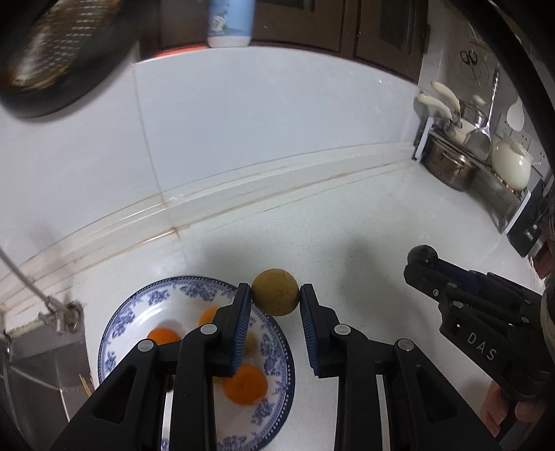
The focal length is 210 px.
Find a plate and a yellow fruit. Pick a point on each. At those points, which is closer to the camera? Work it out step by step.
Plate: pixel (277, 347), depth ~ 19.0 cm
Yellow fruit: pixel (275, 292), depth ~ 11.5 cm
Depths: 11.5 < 19.0
Answer: yellow fruit
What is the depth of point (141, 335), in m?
0.186
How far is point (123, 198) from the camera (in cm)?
23.6
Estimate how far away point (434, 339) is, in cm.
19.8
